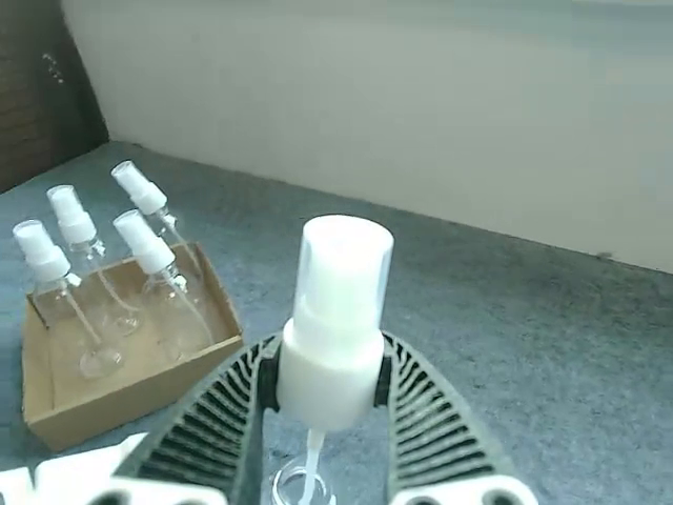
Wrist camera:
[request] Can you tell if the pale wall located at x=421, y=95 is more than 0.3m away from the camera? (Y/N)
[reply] Y
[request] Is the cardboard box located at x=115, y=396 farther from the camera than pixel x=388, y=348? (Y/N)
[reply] Y
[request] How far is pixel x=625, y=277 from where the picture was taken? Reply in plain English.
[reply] Looking through the camera, pixel x=625, y=277 is about 0.458m away.
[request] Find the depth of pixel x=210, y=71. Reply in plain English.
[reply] Pixel x=210, y=71 sits 0.588m from the camera.
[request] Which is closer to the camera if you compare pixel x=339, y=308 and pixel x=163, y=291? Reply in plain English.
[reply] Of pixel x=339, y=308 and pixel x=163, y=291, the one in front from the camera's view is pixel x=339, y=308.
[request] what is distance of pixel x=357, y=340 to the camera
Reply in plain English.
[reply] The distance from the camera to pixel x=357, y=340 is 0.104m.
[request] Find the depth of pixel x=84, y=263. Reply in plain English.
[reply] From the lens, pixel x=84, y=263 is about 0.382m away.
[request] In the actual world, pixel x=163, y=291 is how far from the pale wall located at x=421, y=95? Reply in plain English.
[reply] The straight-line distance between pixel x=163, y=291 and the pale wall located at x=421, y=95 is 0.311m.
